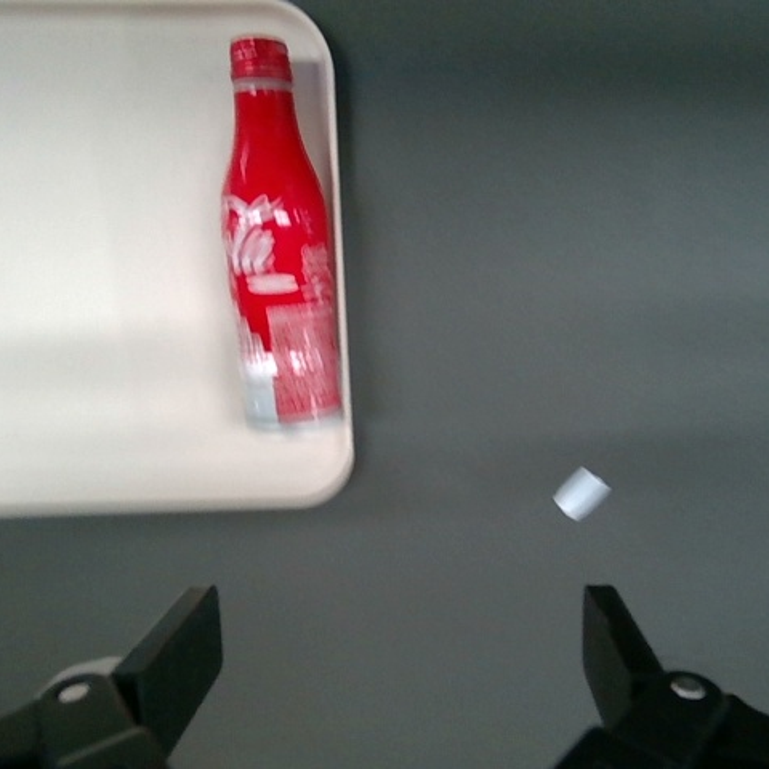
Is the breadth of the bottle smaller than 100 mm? yes
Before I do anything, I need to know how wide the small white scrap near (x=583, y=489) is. 30 mm
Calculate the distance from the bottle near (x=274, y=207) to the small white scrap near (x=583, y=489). 243 mm
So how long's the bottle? 192 mm
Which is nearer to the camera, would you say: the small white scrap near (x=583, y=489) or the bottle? the bottle
